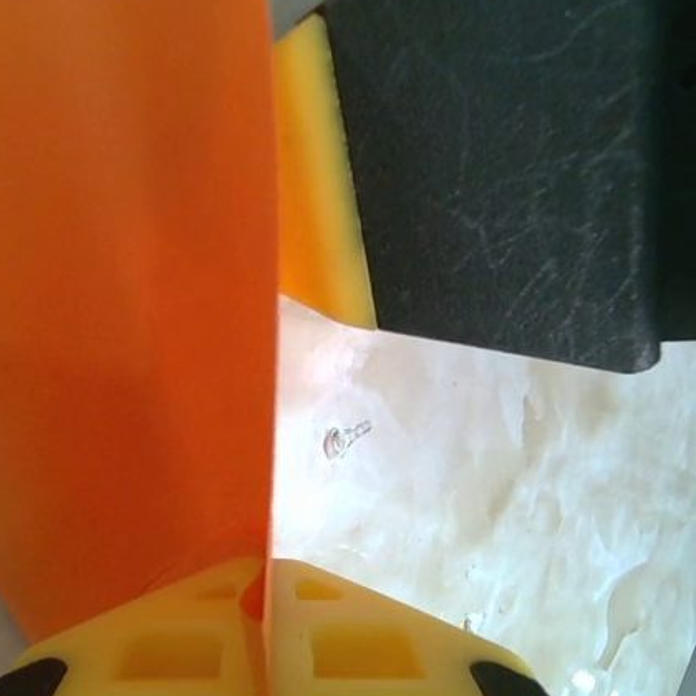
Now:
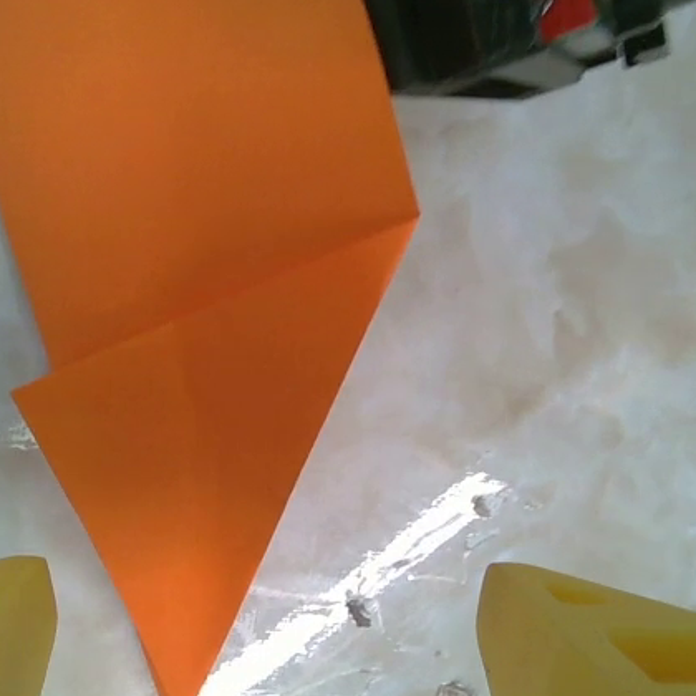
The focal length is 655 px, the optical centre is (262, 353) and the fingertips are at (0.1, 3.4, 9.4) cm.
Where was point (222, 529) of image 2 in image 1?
out of view
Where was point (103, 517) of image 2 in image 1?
out of view
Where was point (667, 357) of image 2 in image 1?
[589, 429]
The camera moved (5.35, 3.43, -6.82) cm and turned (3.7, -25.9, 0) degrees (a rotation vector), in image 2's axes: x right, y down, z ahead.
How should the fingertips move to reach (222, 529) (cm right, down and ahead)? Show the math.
Same point in image 1: out of view, so can't triangulate
Depth ~ 13.9 cm
Right of the camera = (x - centre x) * depth / focal length = (222 - 262) * 13.9 / 655 = -0.8 cm
Down from the camera = (y - centre y) * depth / focal length = (529 - 353) * 13.9 / 655 = 3.7 cm
Offset = (right, down, depth) - fingertips = (-0.8, 3.7, 13.9) - (0.1, 3.4, 9.4) = (-0.9, 0.3, 4.5) cm
Would closing now pinch that exact spot? no
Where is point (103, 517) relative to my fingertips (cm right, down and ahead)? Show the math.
Same point in image 1: out of view, so can't triangulate
Depth ~ 14.0 cm
Right of the camera = (x - centre x) * depth / focal length = (103 - 262) * 14.0 / 655 = -3.4 cm
Down from the camera = (y - centre y) * depth / focal length = (517 - 353) * 14.0 / 655 = 3.5 cm
Offset = (right, down, depth) - fingertips = (-3.4, 3.5, 14.0) - (0.1, 3.4, 9.4) = (-3.5, 0.1, 4.6) cm
Would closing now pinch that exact spot? no
